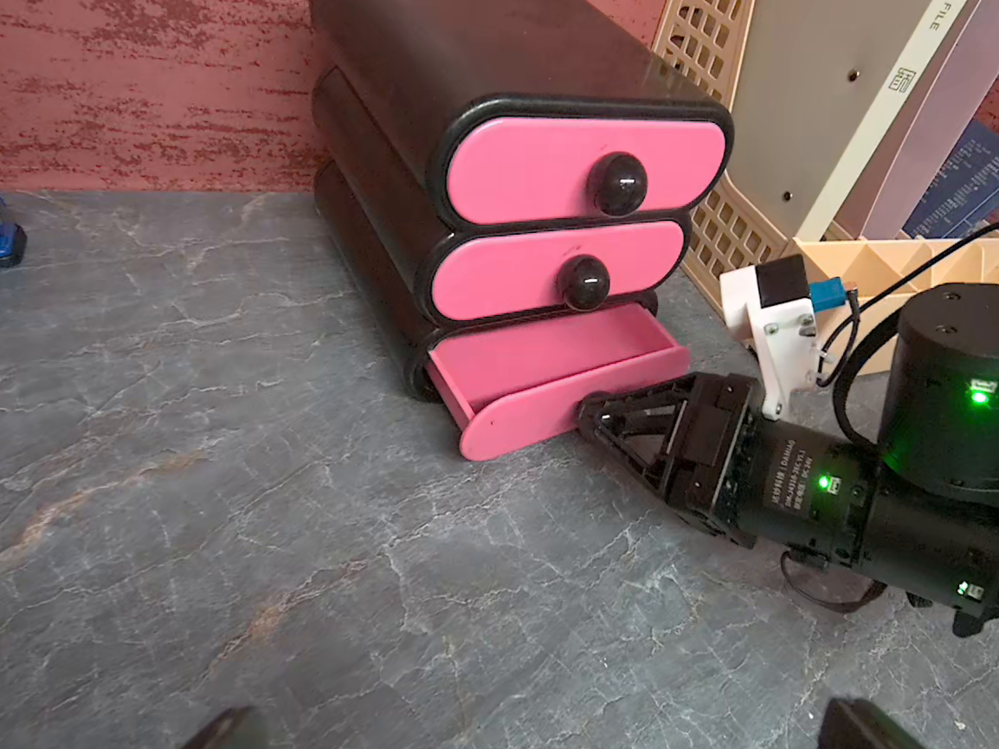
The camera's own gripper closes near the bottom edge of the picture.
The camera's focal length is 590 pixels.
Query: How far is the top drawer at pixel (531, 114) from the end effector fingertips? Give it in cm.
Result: 24.2 cm.
